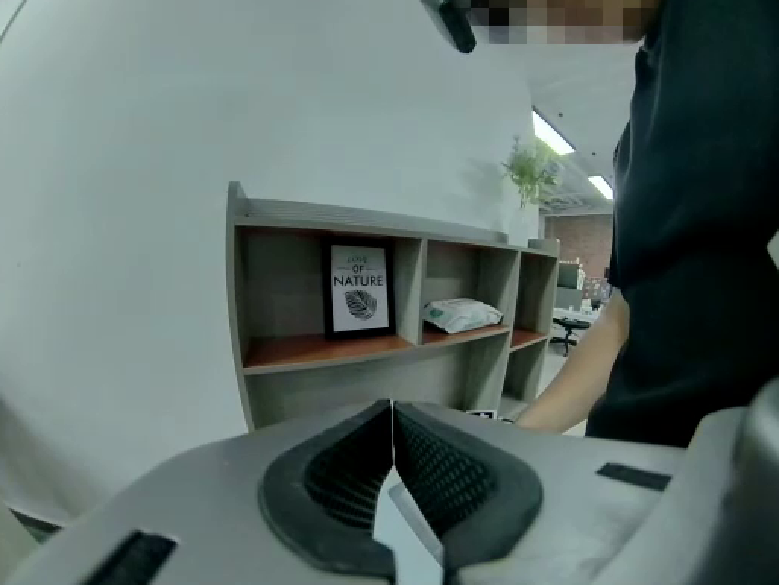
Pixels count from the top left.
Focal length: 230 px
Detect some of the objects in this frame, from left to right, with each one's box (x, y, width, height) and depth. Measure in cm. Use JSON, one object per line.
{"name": "grey wooden shelf", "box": [226, 182, 331, 248], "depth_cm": 32.3}
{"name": "black framed picture", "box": [323, 239, 72, 100], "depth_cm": 47.0}
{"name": "green potted plant", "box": [501, 138, 58, 70], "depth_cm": 53.8}
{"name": "black office chair", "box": [551, 318, 40, 39], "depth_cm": 300.2}

